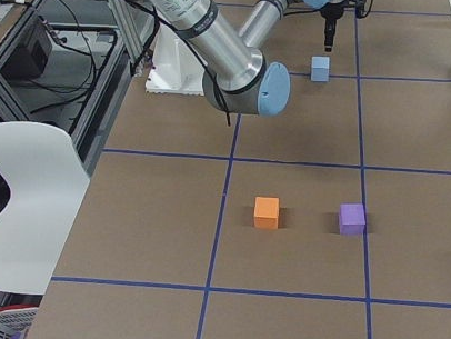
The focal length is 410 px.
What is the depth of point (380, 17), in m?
1.66
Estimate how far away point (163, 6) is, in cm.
69.0
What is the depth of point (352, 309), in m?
0.99
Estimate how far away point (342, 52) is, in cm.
153.7
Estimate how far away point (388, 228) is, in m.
1.12
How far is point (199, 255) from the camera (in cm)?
106.7
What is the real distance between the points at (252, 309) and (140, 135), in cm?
66.7
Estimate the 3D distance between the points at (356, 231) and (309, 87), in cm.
57.3
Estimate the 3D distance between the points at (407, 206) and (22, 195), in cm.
145.4
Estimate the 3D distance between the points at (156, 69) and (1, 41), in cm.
69.9
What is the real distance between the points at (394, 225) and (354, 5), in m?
0.66
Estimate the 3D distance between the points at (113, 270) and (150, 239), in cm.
11.6
